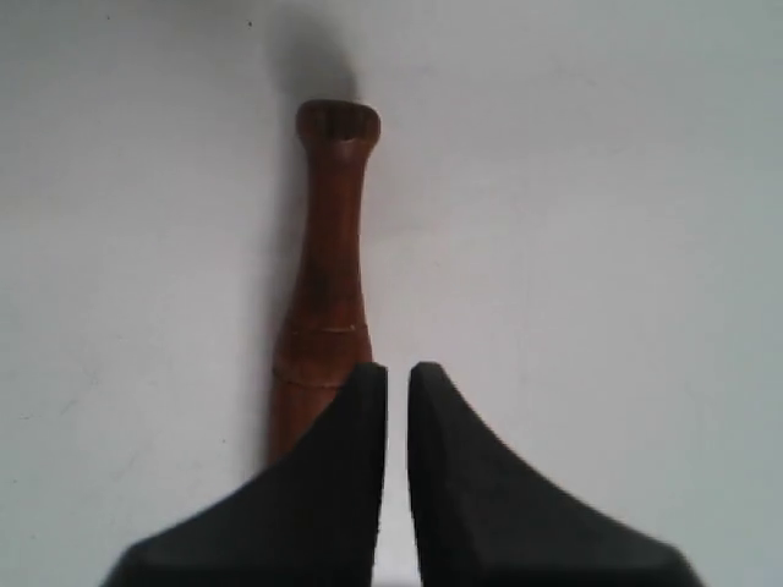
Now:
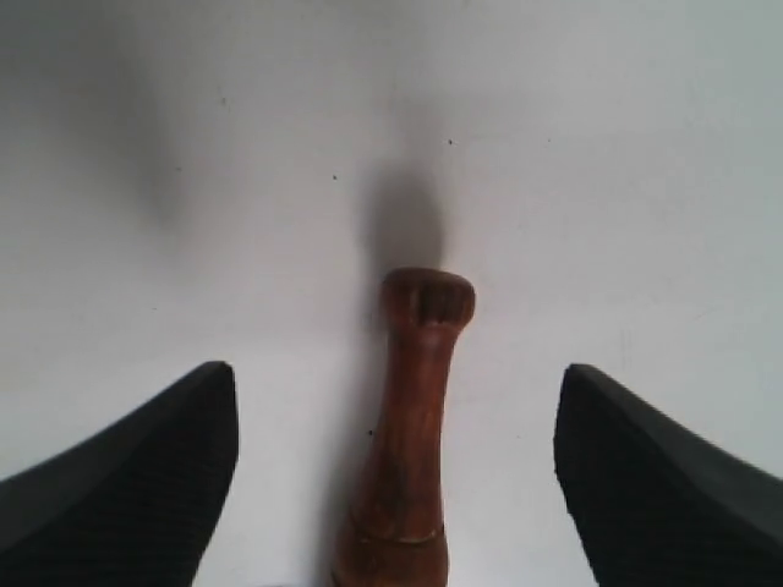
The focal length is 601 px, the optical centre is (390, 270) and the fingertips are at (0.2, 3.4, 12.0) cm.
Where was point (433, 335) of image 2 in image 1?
[344, 150]
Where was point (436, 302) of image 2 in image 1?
[339, 119]
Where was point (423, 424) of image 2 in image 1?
[341, 230]
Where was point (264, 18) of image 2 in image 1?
out of view
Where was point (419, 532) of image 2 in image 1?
[340, 323]
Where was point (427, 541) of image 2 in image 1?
[348, 331]
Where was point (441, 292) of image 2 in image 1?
[343, 111]
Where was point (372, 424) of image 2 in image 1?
[298, 246]
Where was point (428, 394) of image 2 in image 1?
[344, 203]
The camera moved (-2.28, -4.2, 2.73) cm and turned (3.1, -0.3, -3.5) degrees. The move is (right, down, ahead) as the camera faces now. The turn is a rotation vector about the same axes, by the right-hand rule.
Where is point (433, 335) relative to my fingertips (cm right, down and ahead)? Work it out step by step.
In image 1: (344, 150)
Lens distortion: small
Corrected for the turn = (344, 150) rotated by (-3.1, 0.3, 3.5) degrees = (354, 181)
Parallax in y = 181 − 335 = -154 px
Pixels from centre = 181 − 270 = -89 px
Depth = (focal length × move down − pixels from centre × move ahead) ÷ parallax = (601 × (-4.2) − (-89) × 2.73) ÷ (-154) = (-2524.2 − (-242.97)) ÷ (-154) = -2281.23 ÷ (-154) = 14.8 cm
Right of the camera = (x − centre x) × depth ÷ focal length = (433 − 390) × 14.8 ÷ 601 = 1.1 cm
Down from the camera = (y − centre y) × depth ÷ focal length = (335 − 270) × 14.8 ÷ 601 = 1.6 cm
Offset = (right, down, depth) − fingertips = (1.1, 1.6, 14.8) − (0.2, 3.4, 12.0) = (0.9, -1.8, 2.8) cm
Between the fingers? no
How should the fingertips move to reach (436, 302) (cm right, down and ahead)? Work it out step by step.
In image 1: (339, 119)
Lens distortion: small
Corrected for the turn = (339, 119) rotated by (-3.1, 0.3, 3.5) degrees = (351, 150)
Parallax in y = 150 − 302 = -152 px
Pixels from centre = 150 − 270 = -120 px
Depth = (focal length × move down − pixels from centre × move ahead) ÷ parallax = (601 × (-4.2) − (-120) × 2.73) ÷ (-152) = (-2524.2 − (-327.6)) ÷ (-152) = -2196.6 ÷ (-152) = 14.5 cm
Right of the camera = (x − centre x) × depth ÷ focal length = (436 − 390) × 14.5 ÷ 601 = 1.1 cm
Down from the camera = (y − centre y) × depth ÷ focal length = (302 − 270) × 14.5 ÷ 601 = 0.8 cm
Offset = (right, down, depth) − fingertips = (1.1, 0.8, 14.5) − (0.2, 3.4, 12.0) = (0.9, -2.6, 2.5) cm
Between the fingers? no
